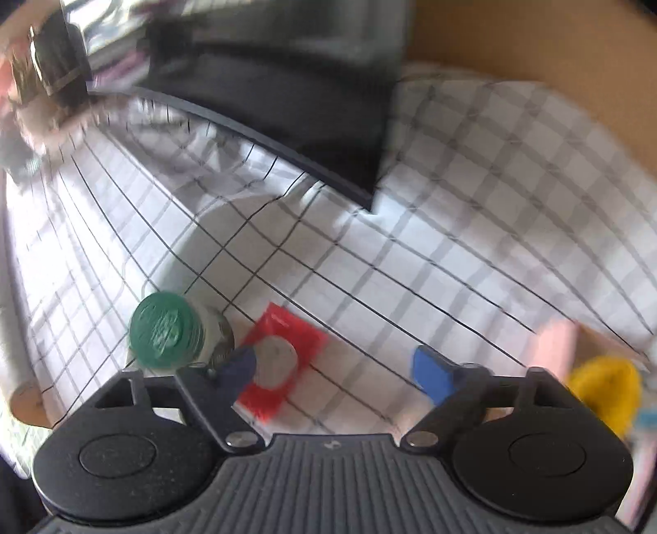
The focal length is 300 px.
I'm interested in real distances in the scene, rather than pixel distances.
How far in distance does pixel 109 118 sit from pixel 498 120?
22.66 inches

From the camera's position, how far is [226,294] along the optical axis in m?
0.285

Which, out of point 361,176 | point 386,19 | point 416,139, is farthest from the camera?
point 416,139

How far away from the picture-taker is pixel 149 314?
0.644 feet

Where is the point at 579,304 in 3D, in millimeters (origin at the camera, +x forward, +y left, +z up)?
(221, -229, -23)

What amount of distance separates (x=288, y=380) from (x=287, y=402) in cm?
1.9

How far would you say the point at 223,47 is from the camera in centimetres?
16.4

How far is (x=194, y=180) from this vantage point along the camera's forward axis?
0.301 m

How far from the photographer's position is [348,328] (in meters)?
0.270

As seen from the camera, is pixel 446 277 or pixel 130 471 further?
pixel 446 277

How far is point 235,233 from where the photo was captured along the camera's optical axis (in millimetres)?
303

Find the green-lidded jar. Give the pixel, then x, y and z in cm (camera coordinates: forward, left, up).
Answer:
[164, 335], at (19.4, 12.1, -4.0)

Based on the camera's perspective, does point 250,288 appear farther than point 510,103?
Yes

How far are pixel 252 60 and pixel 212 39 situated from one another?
4.8 centimetres

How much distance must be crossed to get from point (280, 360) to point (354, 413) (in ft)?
0.257

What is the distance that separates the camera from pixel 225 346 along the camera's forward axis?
25.1cm

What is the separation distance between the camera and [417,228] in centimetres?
26.2

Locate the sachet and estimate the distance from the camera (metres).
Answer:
(283, 349), 0.262 metres

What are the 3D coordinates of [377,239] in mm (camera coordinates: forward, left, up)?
(287, -41, 38)
